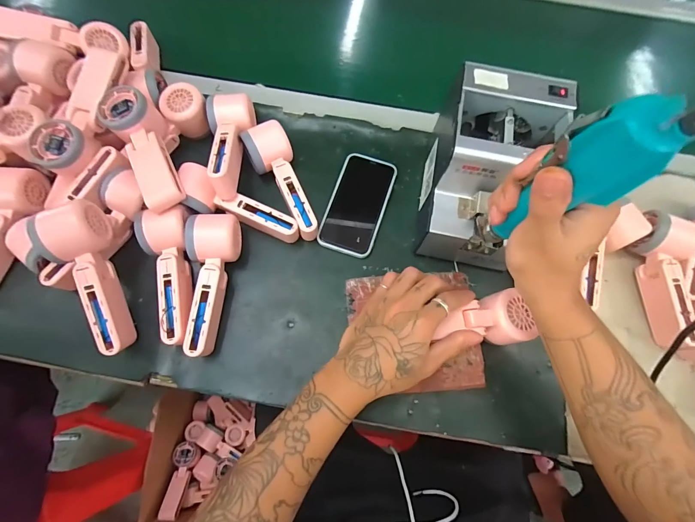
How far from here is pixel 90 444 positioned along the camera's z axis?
1.024 m

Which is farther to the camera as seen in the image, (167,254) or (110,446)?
(110,446)

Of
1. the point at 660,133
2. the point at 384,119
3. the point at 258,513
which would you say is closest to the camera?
the point at 660,133

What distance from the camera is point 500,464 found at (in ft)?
1.741

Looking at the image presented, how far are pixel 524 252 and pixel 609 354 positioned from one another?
115 mm

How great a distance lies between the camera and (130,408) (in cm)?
105.0

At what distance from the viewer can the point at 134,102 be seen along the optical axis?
0.411m

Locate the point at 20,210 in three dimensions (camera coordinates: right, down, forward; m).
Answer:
(-0.399, -0.061, 0.416)

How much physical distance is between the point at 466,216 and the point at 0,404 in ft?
2.481

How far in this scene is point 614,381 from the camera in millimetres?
281

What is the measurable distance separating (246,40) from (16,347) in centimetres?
127.5

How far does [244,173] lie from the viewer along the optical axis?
482 millimetres

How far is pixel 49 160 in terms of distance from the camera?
38.7 centimetres

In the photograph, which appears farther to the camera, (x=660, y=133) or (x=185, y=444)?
(x=185, y=444)

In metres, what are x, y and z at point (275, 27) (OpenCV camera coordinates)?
(-0.280, -0.911, 1.326)

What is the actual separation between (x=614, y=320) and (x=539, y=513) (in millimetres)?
863

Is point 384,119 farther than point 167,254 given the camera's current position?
Yes

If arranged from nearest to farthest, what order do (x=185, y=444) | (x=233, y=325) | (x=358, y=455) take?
(x=233, y=325)
(x=358, y=455)
(x=185, y=444)

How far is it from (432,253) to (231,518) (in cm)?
35.2

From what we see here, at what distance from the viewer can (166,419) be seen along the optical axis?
0.845 meters

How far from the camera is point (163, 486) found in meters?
0.822

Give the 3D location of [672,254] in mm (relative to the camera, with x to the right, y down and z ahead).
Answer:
(407, -8, 426)

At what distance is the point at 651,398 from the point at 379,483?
1.406 ft
